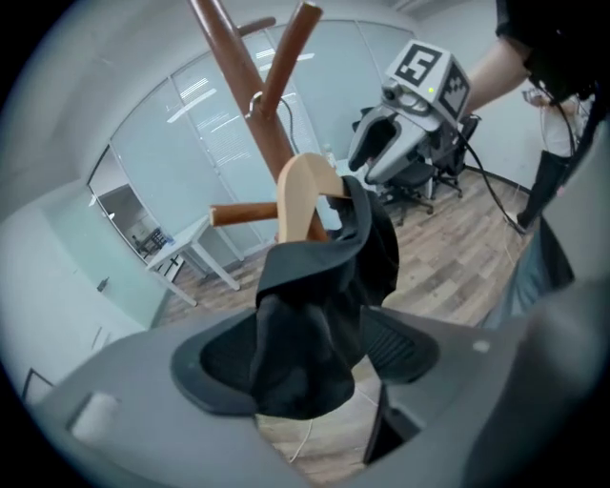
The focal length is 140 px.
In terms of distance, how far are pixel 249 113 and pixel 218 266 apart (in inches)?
59.92

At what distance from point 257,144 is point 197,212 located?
1.911 metres

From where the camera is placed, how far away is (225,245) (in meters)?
1.780

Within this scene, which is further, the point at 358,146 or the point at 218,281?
the point at 218,281

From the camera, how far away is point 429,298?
771 mm

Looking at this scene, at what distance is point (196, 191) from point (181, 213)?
378 millimetres

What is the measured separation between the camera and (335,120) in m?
1.282

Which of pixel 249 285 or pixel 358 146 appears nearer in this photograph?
pixel 358 146

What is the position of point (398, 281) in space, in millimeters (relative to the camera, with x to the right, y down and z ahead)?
(698, 297, 962)

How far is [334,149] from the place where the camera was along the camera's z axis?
1.461 meters

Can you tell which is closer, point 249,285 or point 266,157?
point 266,157

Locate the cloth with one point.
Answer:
(314, 315)

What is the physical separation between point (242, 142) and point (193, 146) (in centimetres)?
54.4

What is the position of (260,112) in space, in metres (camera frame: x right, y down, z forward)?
(-0.043, -0.123, 0.105)

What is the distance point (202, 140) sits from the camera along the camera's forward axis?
111.8 cm

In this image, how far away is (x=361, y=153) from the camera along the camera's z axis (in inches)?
7.56

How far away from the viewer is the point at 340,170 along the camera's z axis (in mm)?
982

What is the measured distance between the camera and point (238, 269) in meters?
1.801
